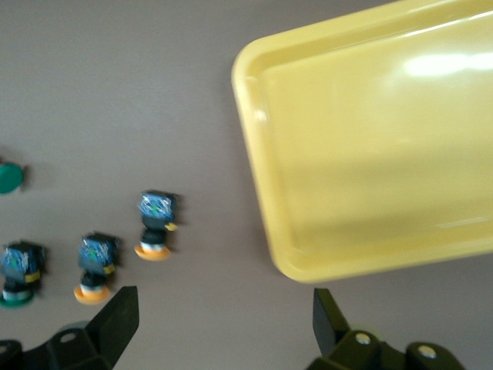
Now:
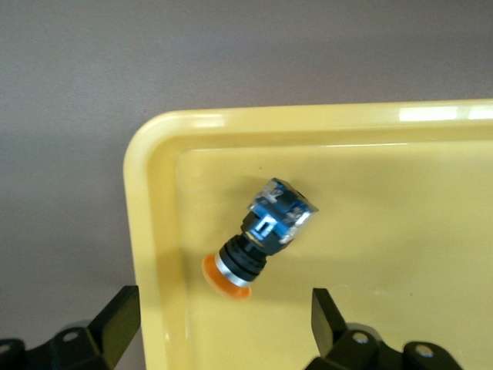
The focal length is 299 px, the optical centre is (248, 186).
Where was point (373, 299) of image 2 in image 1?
[398, 147]
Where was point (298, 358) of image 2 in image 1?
[355, 199]
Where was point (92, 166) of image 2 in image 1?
[203, 95]
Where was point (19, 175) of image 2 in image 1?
[159, 111]
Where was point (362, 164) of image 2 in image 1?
[373, 56]
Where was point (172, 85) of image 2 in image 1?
[245, 33]
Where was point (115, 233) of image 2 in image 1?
[222, 136]
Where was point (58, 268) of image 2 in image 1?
[190, 168]
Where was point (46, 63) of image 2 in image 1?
[168, 37]
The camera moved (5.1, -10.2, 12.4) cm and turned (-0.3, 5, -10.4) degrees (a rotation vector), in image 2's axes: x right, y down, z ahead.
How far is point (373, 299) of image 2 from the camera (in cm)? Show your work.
Match in image 1: (398, 147)
Lens distortion: small
Without the rotation = (398, 147) rotated by (0.3, -5, 10.4) degrees = (371, 171)
Disparity in y = 171 - 299 = -128 px
Pixels from centre = 171 - 186 = -15 px
Depth = (focal length × move down - pixels from centre × move ahead) / disparity = (299 × (-10.2) - (-15) × 12.4) / (-128) = (-3049.8 - (-186)) / (-128) = -2863.8 / (-128) = 22.4 cm
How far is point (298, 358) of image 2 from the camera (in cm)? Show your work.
Match in image 1: (355, 199)
Lens distortion: small
Without the rotation = (355, 199) rotated by (0.3, -5, 10.4) degrees = (323, 213)
Disparity in y = 213 - 358 = -145 px
Pixels from centre = 213 - 186 = 27 px
Depth = (focal length × move down - pixels from centre × move ahead) / disparity = (299 × (-10.2) - 27 × 12.4) / (-145) = (-3049.8 - 334.8) / (-145) = -3384.6 / (-145) = 23.3 cm
